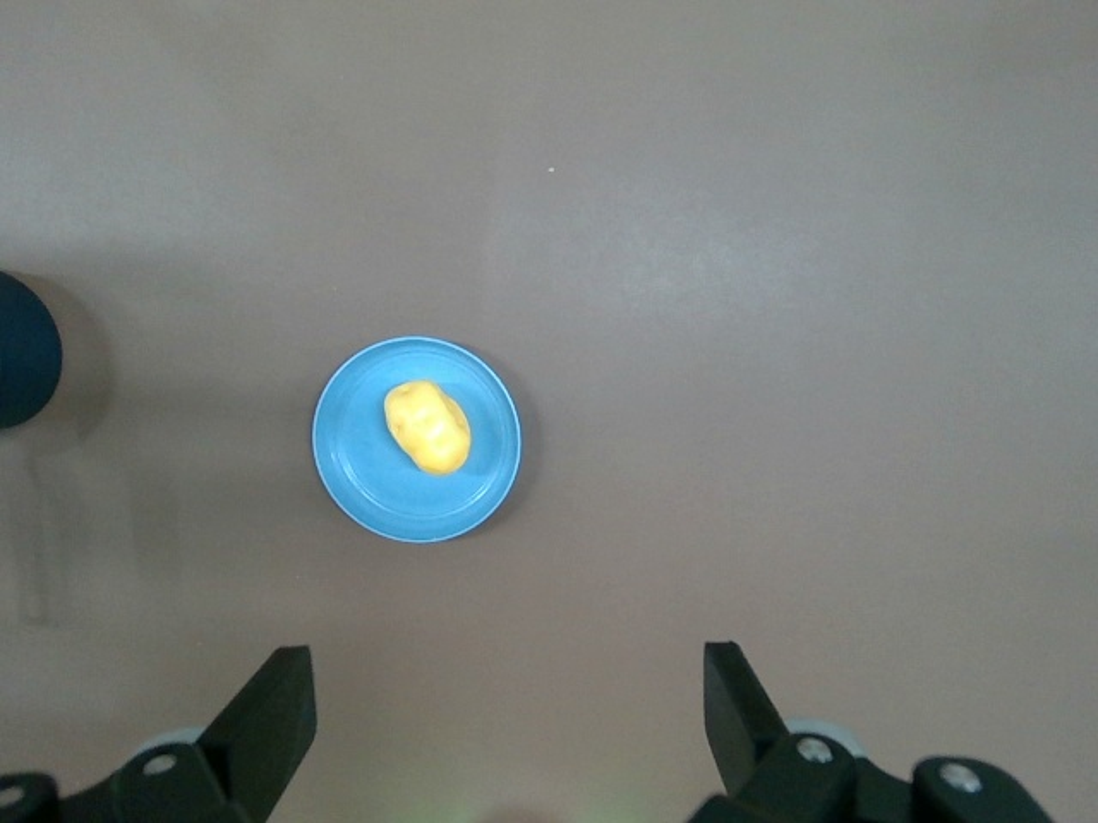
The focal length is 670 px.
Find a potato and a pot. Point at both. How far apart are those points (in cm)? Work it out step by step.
Potato: at (426, 426), depth ≈ 59.7 cm
Pot: at (19, 354), depth ≈ 57.9 cm
Gap across the image ≈ 36.2 cm
Depth gap = 59.7 − 57.9 = 1.8 cm
Straight-line distance = √(gap across the image² + depth gap²) = √(36.2² + 1.8²) = 36.2 cm
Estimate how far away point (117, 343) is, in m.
0.638
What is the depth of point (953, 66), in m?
0.595
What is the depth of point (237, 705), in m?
0.121
